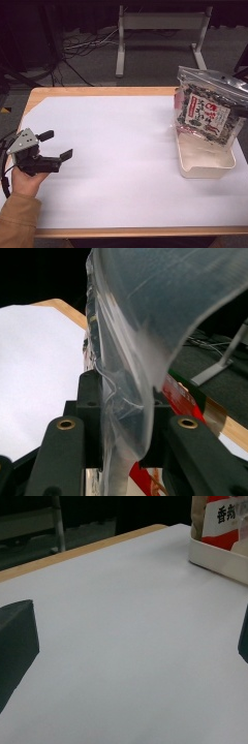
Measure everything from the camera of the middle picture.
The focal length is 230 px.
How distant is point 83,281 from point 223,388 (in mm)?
1266

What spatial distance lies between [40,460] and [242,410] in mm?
1673

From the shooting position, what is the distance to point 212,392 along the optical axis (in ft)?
5.26

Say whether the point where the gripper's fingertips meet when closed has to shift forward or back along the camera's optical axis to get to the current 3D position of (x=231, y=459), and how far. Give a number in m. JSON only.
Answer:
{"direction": "back", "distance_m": 0.053}

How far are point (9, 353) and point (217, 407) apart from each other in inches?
18.22

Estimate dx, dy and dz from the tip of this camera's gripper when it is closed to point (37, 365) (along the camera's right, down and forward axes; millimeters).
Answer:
(-195, -22, 389)

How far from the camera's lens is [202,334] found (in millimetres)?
2186

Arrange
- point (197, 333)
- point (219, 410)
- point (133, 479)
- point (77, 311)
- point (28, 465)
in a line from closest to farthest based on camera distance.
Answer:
1. point (28, 465)
2. point (219, 410)
3. point (133, 479)
4. point (77, 311)
5. point (197, 333)

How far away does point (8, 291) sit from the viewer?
4.029ft

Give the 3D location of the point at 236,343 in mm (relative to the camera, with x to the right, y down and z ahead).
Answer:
(761, -196, 1652)

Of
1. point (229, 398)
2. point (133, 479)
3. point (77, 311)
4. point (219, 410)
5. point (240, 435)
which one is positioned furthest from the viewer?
point (229, 398)

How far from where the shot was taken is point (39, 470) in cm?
5.1

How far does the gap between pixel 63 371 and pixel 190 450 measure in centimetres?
47.0

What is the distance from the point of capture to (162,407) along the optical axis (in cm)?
8.1

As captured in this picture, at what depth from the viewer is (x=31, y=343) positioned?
0.56 meters

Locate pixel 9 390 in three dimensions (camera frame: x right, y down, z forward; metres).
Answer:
(-0.232, 0.039, 0.430)

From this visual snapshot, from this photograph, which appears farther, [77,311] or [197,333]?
[197,333]

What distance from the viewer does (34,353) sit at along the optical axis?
53.0 centimetres

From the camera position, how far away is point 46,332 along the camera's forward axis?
1.987ft

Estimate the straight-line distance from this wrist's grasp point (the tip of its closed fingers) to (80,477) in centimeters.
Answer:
6.5

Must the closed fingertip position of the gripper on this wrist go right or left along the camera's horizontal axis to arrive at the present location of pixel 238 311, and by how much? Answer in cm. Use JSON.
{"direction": "right", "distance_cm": 93.2}

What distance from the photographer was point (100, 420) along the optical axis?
3.13 inches

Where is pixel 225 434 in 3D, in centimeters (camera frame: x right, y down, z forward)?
(20.4, 12.7, 48.6)

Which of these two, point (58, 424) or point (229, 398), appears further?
point (229, 398)

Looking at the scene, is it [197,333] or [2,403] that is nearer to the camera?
[2,403]

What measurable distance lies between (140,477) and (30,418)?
0.22m
